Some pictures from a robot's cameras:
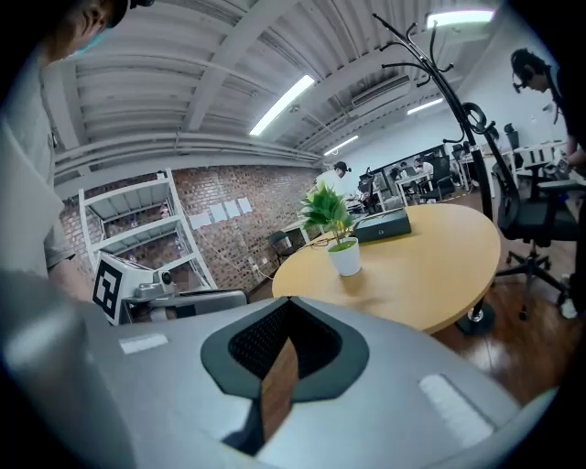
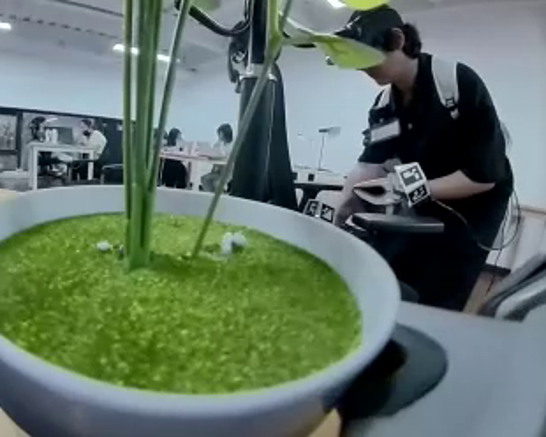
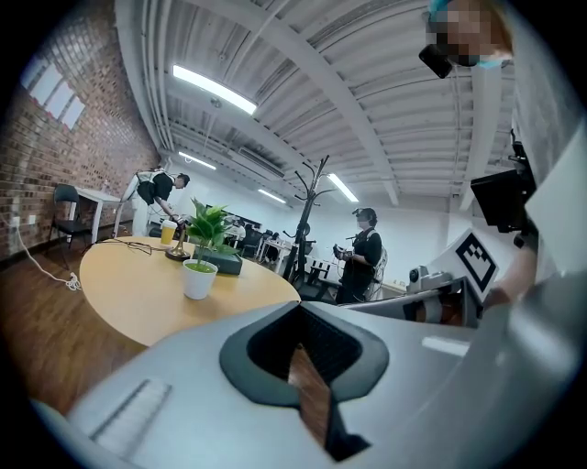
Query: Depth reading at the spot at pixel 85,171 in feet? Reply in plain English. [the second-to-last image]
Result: From the lens, the spot at pixel 85,171 is about 8.7 ft away.
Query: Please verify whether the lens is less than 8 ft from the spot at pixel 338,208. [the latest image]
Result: Nope
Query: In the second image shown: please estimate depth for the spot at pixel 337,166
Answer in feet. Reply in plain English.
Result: The picture puts the spot at pixel 337,166 at a depth of 10.0 ft.
